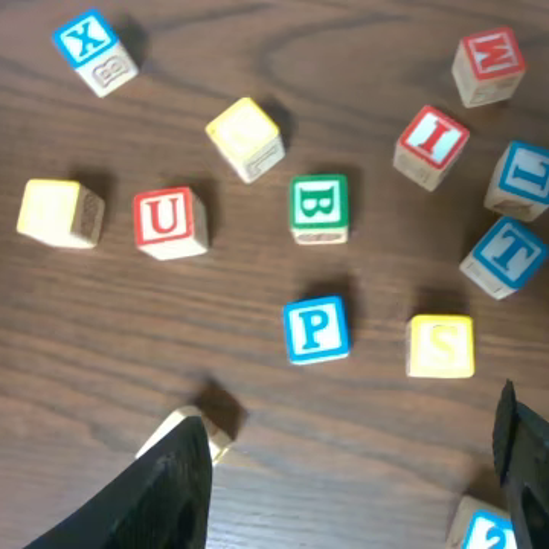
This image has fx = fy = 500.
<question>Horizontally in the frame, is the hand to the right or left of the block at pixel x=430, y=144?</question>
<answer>left</answer>
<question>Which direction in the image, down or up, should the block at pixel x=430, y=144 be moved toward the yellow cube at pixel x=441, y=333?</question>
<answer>down</answer>
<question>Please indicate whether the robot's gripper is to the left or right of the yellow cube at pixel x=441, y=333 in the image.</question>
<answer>left</answer>
